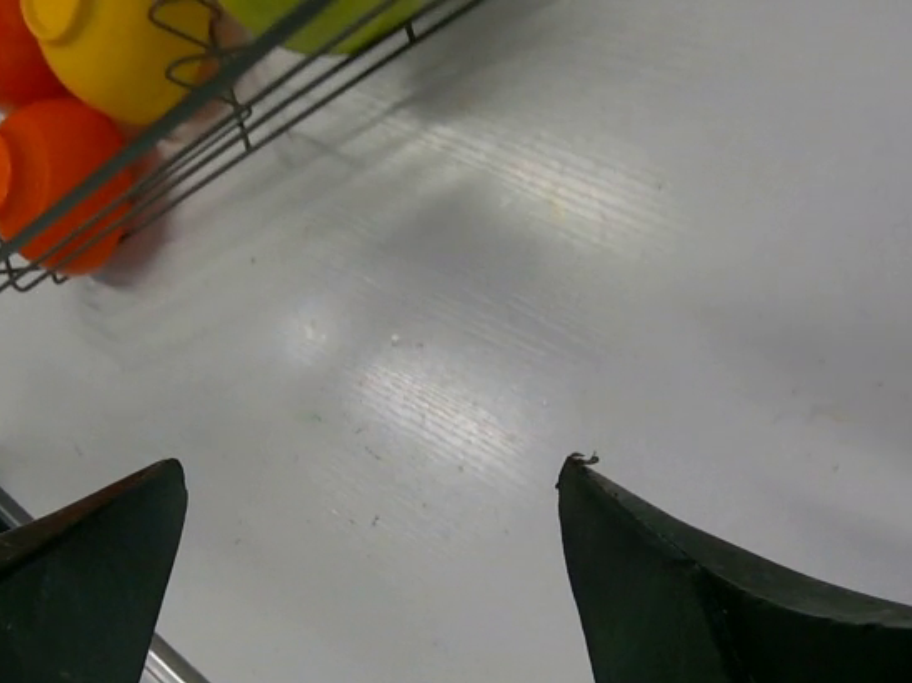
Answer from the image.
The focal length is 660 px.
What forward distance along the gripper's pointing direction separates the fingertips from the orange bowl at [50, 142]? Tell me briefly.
The orange bowl at [50, 142]: 272 mm.
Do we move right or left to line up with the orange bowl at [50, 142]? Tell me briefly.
Pretty sure it's left.
